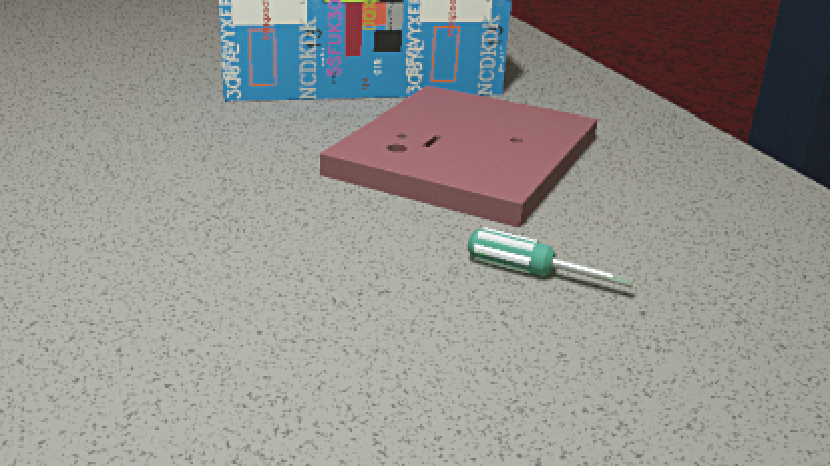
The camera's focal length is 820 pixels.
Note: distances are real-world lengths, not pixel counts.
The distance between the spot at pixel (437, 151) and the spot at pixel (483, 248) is 117 mm.
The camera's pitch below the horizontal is 29 deg.
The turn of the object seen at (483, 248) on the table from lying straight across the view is 24 deg.
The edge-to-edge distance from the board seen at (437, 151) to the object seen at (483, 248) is 34 mm.
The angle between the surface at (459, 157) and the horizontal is 0 deg.
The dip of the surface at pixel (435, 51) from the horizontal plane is 90 deg.
